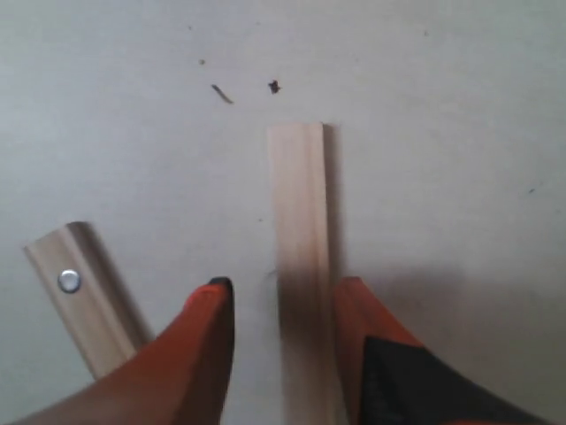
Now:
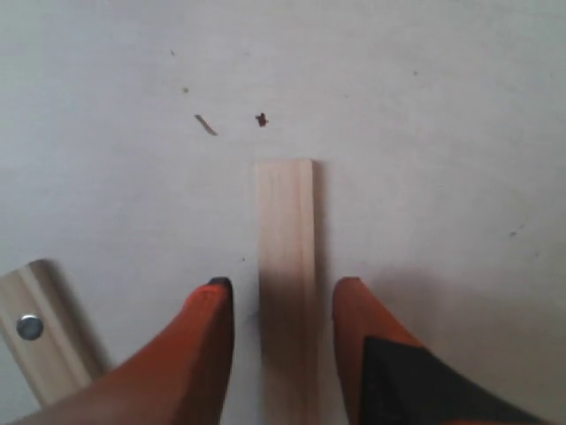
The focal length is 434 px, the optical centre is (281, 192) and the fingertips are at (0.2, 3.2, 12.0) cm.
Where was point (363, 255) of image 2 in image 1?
[376, 226]
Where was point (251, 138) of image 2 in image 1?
[264, 105]
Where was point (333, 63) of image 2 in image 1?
[343, 26]
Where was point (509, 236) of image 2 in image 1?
[528, 194]
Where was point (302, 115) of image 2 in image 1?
[312, 80]
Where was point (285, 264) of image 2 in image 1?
[299, 227]
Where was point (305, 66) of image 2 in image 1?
[315, 31]
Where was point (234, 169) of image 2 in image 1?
[249, 136]
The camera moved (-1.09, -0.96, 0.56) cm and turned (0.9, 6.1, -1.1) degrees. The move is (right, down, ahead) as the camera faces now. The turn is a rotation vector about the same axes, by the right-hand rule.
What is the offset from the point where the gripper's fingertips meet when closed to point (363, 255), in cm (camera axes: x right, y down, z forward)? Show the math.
Same point in image 1: (376, 226)
Lens distortion: small
With the camera's turn undone = (376, 226) rotated by (-0.9, -6.1, 1.1) degrees = (328, 234)
Parallax in x = 328 - 363 = -35 px
Pixels from centre = 328 - 281 = 47 px
Depth = (focal length · move right - pixels from centre · move ahead) / parallax = (434 · (-1.09) - 47 · 0.56) / (-35) = (-473.06 - 26.32) / (-35) = -499.38 / (-35) = 14.3 cm
Right of the camera = (x - centre x) · depth / focal length = (363 - 281) · 14.3 / 434 = 2.7 cm
Down from the camera = (y - centre y) · depth / focal length = (255 - 192) · 14.3 / 434 = 2.1 cm
Offset = (right, down, depth) - fingertips = (2.7, 2.1, 14.3) - (0.2, 3.2, 12.0) = (2.5, -1.1, 2.3) cm
Between the fingers? no
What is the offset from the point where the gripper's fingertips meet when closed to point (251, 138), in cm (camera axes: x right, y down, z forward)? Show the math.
Same point in image 1: (264, 105)
Lens distortion: small
With the camera's turn undone = (264, 105) rotated by (-0.9, -6.1, 1.1) degrees = (219, 111)
Parallax in x = 219 - 251 = -32 px
Pixels from centre = 219 - 281 = -62 px
Depth = (focal length · move right - pixels from centre · move ahead) / parallax = (434 · (-1.09) - (-62) · 0.56) / (-32) = (-473.06 - (-34.72)) / (-32) = -438.34 / (-32) = 13.7 cm
Right of the camera = (x - centre x) · depth / focal length = (251 - 281) · 13.7 / 434 = -0.9 cm
Down from the camera = (y - centre y) · depth / focal length = (138 - 192) · 13.7 / 434 = -1.7 cm
Offset = (right, down, depth) - fingertips = (-0.9, -1.7, 13.7) - (0.2, 3.2, 12.0) = (-1.1, -4.9, 1.7) cm
Between the fingers? no
